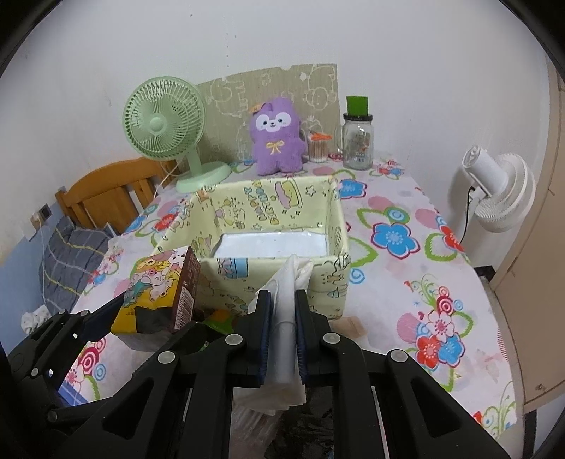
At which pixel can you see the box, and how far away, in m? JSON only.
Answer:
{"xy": [328, 268], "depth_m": 0.165}

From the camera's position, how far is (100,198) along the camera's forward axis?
74.6 cm

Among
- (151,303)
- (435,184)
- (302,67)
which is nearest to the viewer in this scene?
(151,303)

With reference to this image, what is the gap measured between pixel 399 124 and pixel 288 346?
684mm

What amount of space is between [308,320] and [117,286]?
0.38 metres

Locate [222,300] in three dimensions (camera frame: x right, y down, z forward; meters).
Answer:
(-0.061, 0.061, 0.217)

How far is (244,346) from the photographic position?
0.244ft

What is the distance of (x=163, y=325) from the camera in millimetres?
97

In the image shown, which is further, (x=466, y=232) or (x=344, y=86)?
(x=466, y=232)

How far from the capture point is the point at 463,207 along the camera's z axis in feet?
2.14

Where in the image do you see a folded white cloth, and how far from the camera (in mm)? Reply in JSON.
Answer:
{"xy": [288, 282], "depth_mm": 124}

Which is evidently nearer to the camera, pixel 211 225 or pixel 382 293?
pixel 382 293

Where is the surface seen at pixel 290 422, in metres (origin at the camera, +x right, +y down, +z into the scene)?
(0.007, 0.138, 0.123)

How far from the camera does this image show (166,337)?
3.84 inches

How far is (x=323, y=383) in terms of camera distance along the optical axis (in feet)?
0.21

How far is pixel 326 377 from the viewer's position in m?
0.06

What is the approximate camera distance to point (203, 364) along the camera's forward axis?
63 mm

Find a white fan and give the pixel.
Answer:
[498,191]

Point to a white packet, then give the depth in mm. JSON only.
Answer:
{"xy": [284, 329], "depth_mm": 101}

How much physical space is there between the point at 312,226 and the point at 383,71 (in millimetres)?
526

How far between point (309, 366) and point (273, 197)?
0.820ft
